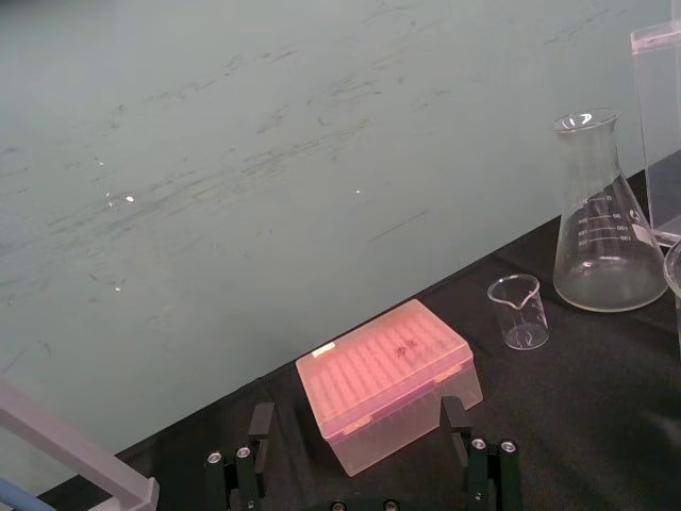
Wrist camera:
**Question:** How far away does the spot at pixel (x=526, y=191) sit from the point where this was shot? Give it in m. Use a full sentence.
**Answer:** In this image, the depth of the spot at pixel (x=526, y=191) is roughly 0.763 m.

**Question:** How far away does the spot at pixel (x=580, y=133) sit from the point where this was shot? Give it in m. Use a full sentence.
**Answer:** In this image, the depth of the spot at pixel (x=580, y=133) is roughly 0.304 m.

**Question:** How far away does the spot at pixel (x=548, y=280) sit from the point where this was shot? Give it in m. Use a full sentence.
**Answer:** In this image, the depth of the spot at pixel (x=548, y=280) is roughly 0.392 m.

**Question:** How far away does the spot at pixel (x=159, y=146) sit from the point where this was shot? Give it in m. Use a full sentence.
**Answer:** In this image, the depth of the spot at pixel (x=159, y=146) is roughly 0.555 m.

